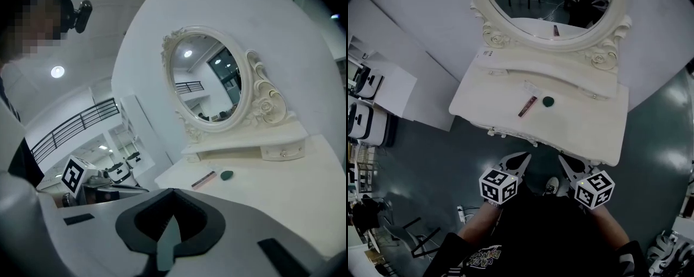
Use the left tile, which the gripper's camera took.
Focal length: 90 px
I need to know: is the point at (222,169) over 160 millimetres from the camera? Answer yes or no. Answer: Yes
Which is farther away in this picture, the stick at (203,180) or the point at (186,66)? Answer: The point at (186,66)
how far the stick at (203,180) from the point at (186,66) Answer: 687 millimetres
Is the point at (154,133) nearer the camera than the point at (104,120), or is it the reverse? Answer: The point at (154,133)
